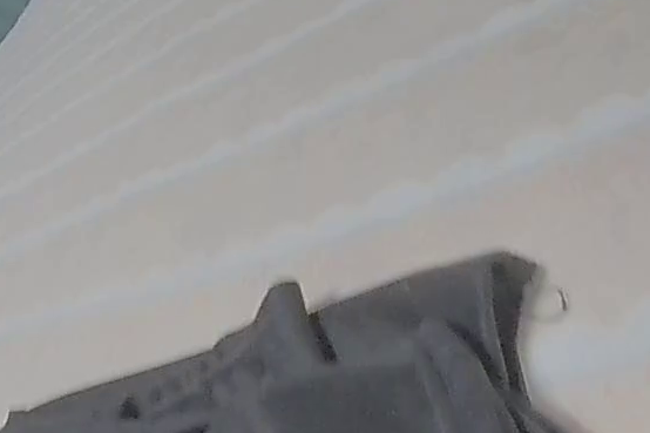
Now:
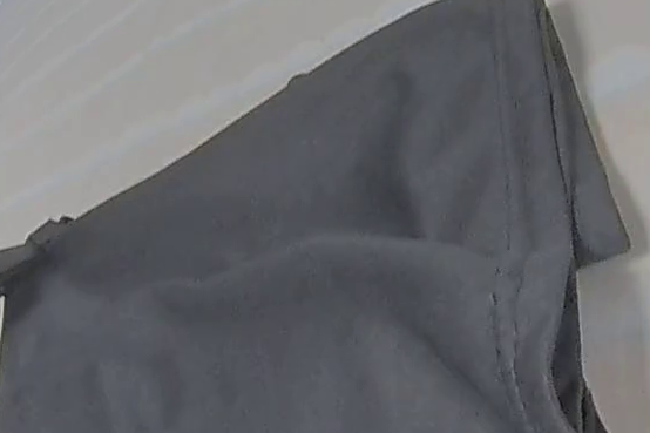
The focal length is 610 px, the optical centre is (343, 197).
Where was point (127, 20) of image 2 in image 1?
[92, 153]
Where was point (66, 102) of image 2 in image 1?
[23, 235]
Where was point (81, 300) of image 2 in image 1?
out of view
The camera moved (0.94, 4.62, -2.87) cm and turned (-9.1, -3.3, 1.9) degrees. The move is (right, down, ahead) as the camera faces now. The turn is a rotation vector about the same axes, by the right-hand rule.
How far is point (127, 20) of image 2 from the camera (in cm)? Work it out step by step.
Match in image 1: (92, 153)
Lens distortion: too large to triangulate
Depth ≈ 47.1 cm
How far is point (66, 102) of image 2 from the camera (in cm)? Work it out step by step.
Match in image 1: (23, 235)
Lens distortion: too large to triangulate
Depth ≈ 48.4 cm
